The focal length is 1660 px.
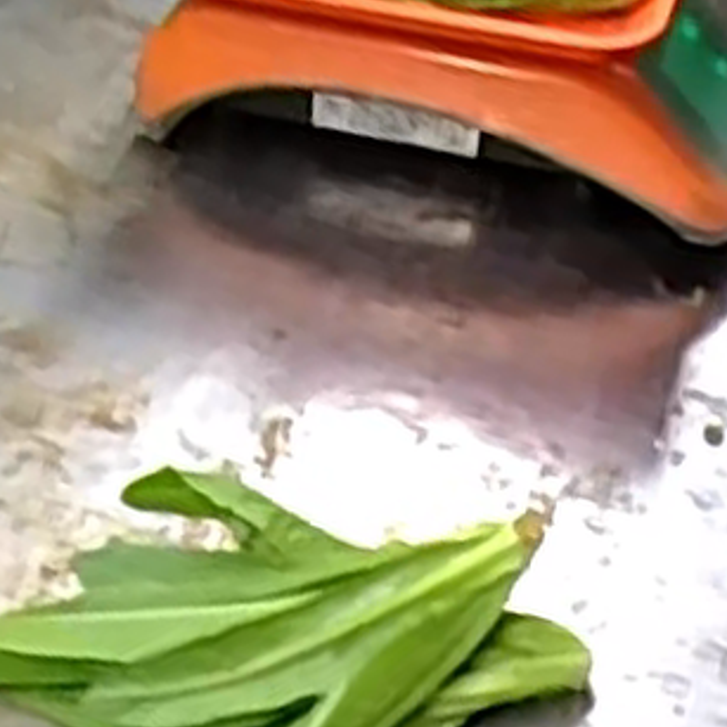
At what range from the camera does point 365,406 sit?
0.674 meters

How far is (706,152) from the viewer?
2.368ft

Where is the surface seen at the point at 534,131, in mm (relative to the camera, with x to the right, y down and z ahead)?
(74, -100, 711)

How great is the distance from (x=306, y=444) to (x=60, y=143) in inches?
8.75

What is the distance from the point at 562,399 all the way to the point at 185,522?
6.47 inches

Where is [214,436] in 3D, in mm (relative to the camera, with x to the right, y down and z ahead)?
(-58, 29, 660)

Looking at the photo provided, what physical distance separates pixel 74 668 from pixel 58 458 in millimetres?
119

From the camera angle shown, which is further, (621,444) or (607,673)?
(621,444)

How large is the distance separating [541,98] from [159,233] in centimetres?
18.5

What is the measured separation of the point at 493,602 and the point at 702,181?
24.5 cm

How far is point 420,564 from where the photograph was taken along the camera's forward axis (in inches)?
22.11

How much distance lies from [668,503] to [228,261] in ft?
0.772

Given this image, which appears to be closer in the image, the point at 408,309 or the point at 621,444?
the point at 621,444

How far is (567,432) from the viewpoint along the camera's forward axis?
66.4 cm

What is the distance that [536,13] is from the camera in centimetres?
65.8

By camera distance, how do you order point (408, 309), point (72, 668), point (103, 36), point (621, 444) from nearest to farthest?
point (72, 668), point (621, 444), point (408, 309), point (103, 36)

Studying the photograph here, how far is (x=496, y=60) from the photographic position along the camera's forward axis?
27.18 inches

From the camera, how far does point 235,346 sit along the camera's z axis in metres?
0.697

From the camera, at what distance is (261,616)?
556mm

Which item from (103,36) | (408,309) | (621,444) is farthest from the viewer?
(103,36)

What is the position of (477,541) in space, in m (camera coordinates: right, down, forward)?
(0.039, 0.060, 0.564)

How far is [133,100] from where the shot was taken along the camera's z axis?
0.776m

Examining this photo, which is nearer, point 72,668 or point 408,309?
point 72,668
